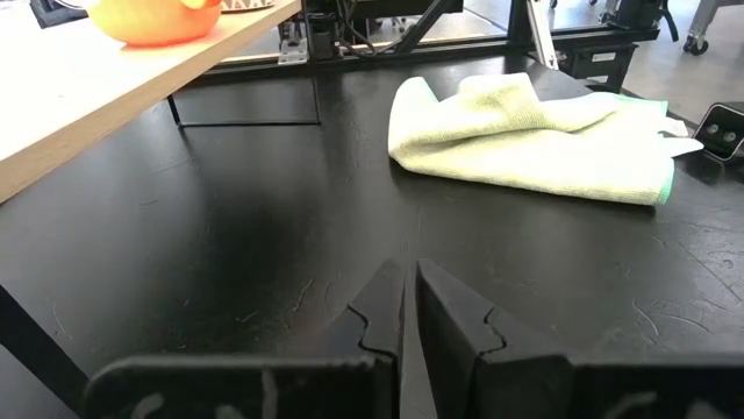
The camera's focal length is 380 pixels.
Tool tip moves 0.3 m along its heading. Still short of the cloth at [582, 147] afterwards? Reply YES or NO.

NO

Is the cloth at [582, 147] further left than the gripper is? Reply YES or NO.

NO

